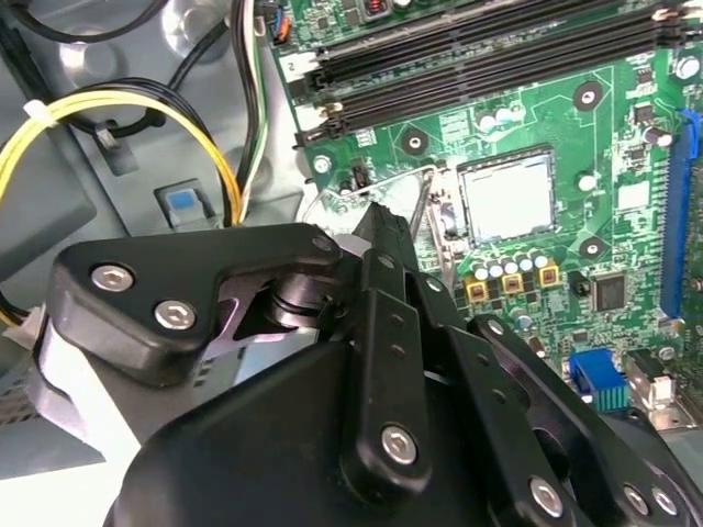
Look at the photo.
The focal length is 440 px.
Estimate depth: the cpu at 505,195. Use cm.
Approx. 20.1 centimeters.
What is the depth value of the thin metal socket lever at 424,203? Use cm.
Approx. 20.9 centimeters.
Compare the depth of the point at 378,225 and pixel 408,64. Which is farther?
Pixel 408,64.
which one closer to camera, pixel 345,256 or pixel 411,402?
Pixel 411,402.
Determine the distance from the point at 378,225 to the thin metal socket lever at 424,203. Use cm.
Approx. 6.8 centimeters.
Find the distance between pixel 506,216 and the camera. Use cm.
Approx. 20.6 centimeters.
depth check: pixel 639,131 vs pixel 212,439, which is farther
Pixel 639,131.
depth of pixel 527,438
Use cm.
Approx. 7.8 centimeters.
